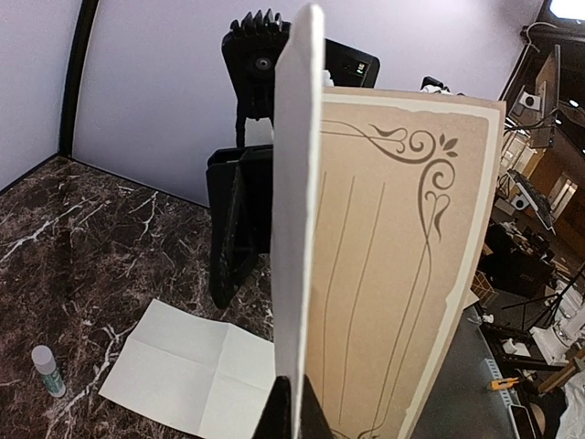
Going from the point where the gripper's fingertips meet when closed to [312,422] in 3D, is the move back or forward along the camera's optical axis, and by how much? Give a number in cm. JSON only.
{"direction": "back", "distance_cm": 2.8}

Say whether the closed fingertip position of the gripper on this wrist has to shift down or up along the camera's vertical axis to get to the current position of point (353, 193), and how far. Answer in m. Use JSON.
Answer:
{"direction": "up", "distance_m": 0.063}

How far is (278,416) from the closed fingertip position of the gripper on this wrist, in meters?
0.03

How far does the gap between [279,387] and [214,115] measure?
2.230ft

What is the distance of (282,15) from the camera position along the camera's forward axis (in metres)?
0.56

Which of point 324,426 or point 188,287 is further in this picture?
point 188,287

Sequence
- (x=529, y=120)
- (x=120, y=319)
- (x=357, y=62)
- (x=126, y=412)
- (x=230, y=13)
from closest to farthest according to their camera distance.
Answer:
1. (x=357, y=62)
2. (x=126, y=412)
3. (x=120, y=319)
4. (x=230, y=13)
5. (x=529, y=120)

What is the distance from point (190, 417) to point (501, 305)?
10.873ft

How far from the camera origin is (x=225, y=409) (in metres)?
0.35

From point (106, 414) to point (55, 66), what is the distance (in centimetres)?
70.8

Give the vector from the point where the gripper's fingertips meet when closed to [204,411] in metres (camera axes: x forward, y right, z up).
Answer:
(0.244, -0.104, -0.185)

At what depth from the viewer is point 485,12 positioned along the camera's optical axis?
0.51 metres

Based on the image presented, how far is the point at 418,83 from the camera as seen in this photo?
61.8 centimetres

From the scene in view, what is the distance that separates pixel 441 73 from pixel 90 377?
0.85 metres

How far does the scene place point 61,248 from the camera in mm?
443

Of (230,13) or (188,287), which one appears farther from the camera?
(230,13)

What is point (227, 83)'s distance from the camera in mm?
636

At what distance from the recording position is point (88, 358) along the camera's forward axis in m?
0.33

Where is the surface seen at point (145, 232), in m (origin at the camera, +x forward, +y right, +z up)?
(0.566, -0.269, -0.023)

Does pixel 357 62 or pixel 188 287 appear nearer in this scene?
pixel 357 62

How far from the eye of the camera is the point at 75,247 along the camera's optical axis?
1.504 ft

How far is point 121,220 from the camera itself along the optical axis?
1.841 ft

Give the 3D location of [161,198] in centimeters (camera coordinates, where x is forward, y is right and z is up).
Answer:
(67.5, -28.1, 5.2)

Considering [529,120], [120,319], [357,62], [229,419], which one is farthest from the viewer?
[529,120]

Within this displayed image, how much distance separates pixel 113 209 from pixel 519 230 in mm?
4387

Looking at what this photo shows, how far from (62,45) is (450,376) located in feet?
3.68

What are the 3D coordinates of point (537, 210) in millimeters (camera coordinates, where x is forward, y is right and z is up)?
(548, 567, 22)
